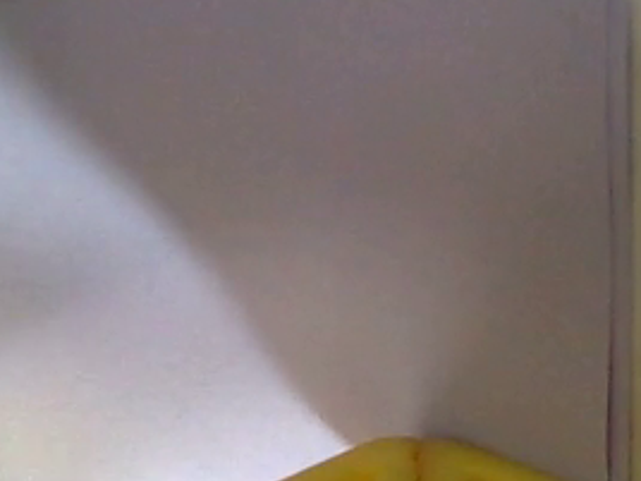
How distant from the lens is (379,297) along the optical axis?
0.089 metres

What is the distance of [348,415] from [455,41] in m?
0.045

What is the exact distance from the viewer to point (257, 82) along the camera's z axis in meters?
0.089

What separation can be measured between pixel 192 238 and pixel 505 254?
0.045m

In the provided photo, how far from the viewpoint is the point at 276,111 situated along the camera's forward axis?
0.089 m

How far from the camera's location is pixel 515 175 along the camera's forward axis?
7.2 cm

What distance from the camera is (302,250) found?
0.310ft

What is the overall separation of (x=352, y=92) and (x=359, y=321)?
0.024m

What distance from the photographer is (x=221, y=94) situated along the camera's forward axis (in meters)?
0.094

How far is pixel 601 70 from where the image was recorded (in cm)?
6.3

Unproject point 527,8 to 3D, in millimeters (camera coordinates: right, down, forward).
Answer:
(15, -17, 66)

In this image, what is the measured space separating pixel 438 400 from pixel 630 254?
0.093ft

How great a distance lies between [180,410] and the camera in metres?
0.126

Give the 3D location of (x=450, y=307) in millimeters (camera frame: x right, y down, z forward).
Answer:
(11, 6, 83)

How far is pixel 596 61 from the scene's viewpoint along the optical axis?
0.063 metres

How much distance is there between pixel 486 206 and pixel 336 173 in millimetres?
17

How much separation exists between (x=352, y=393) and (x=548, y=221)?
0.114 feet

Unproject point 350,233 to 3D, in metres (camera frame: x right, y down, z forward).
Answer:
(0.003, -0.001, 0.088)
